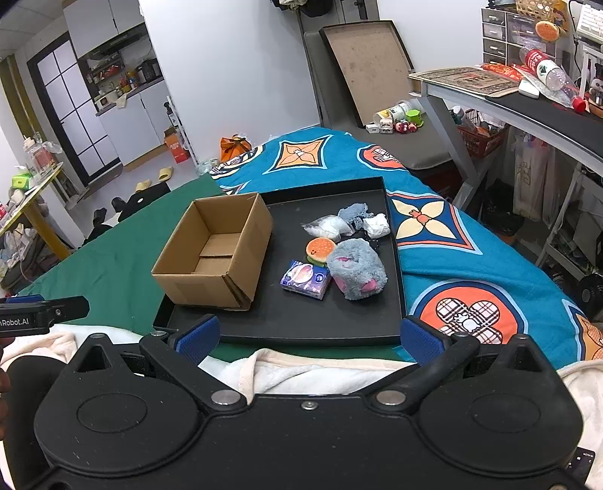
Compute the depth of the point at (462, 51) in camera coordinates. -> 644 mm from the camera.
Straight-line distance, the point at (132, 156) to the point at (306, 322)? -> It comes to 2788 mm.
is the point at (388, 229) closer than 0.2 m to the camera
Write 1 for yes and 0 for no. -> 0
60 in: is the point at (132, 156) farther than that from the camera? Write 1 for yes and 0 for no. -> 1
